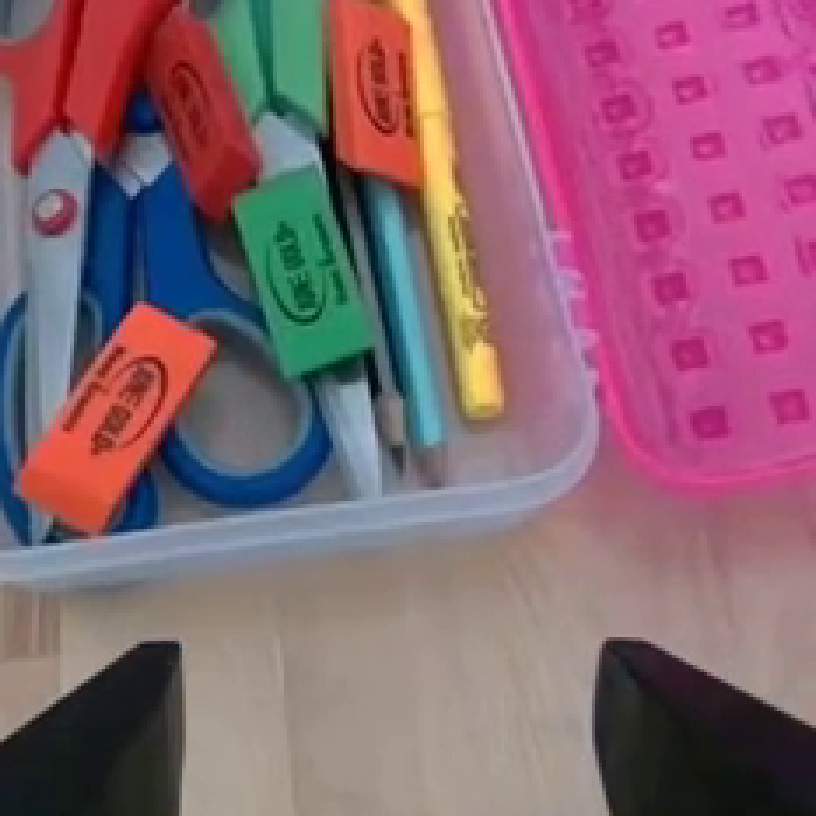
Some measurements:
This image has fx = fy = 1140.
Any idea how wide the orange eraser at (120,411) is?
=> Best guess: 0.020 meters.
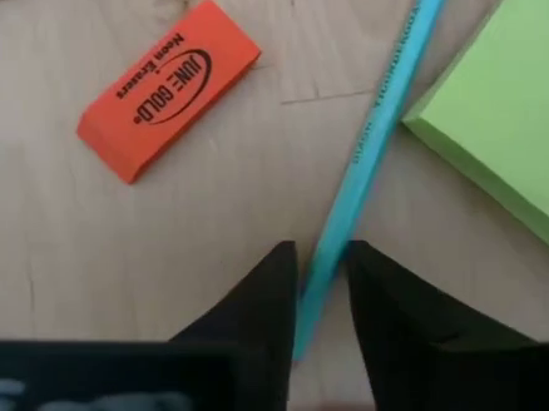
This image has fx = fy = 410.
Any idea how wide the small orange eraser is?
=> Best guess: 0.019 meters.
